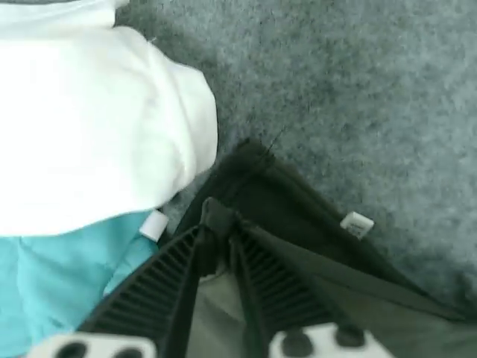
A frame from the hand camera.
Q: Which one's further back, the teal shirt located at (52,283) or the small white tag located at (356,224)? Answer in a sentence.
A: Of the teal shirt located at (52,283) and the small white tag located at (356,224), the camera is farther from the small white tag.
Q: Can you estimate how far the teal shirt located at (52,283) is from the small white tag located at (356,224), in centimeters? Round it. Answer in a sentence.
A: The small white tag located at (356,224) and the teal shirt located at (52,283) sit about 16 centimeters from each other.
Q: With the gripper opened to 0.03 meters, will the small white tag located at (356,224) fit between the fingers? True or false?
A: true
